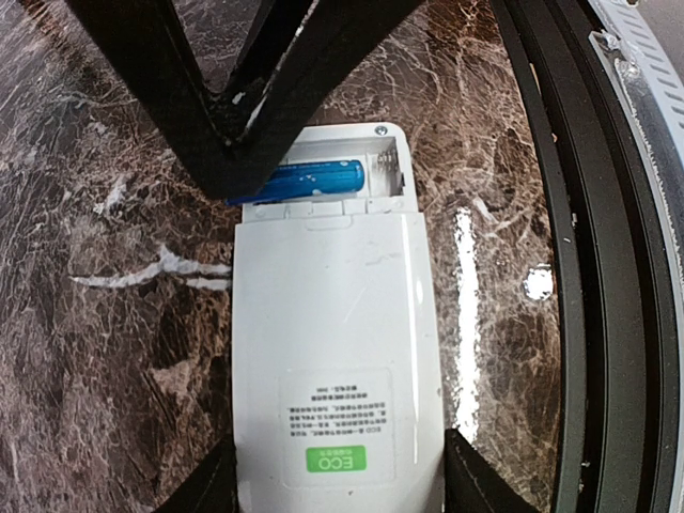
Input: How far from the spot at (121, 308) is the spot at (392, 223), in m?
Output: ~0.098m
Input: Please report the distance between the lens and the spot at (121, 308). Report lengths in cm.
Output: Around 11.6cm.
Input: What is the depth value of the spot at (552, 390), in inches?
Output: About 3.8in from the camera.
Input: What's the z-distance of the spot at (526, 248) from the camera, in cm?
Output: The camera is 11.3cm from the spot at (526, 248).
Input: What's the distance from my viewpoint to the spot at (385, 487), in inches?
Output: Roughly 3.1in.
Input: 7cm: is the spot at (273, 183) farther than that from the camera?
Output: yes
